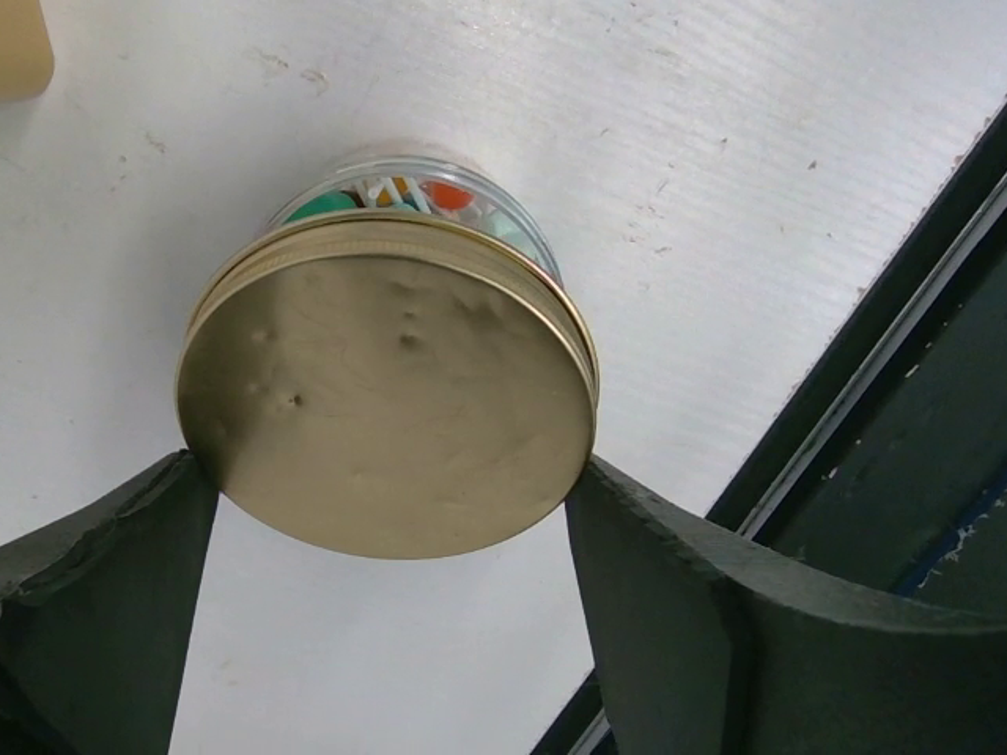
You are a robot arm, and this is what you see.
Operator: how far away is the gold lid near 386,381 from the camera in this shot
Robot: About 12.1 cm
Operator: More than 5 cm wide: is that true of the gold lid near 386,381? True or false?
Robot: True
